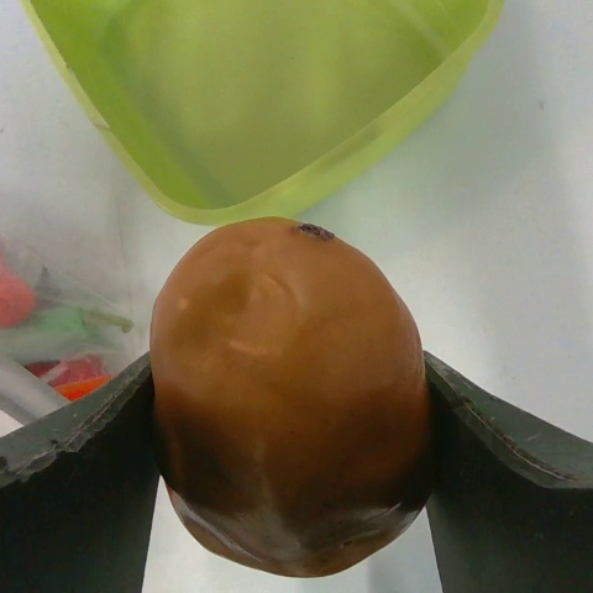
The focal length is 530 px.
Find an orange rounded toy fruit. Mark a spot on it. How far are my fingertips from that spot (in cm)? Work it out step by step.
Where the fingertips would meet: pixel (291, 360), depth: about 14.9 cm
Orange rounded toy fruit: pixel (294, 400), depth: about 9.5 cm
Forward = object depth - fingertip depth = 9.5 - 14.9 = -5.4 cm
Right of the fingertips: about 0.1 cm
Down from the fingertips: about 0.1 cm
Straight-line distance = sqrt(forward^2 + right^2 + down^2) = sqrt((-5.4)^2 + 0.1^2 + 0.1^2) = 5.4 cm
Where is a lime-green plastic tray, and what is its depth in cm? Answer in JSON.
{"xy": [251, 98], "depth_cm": 44.2}
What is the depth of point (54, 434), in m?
0.086
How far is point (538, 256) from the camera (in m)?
0.353
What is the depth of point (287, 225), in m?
0.109
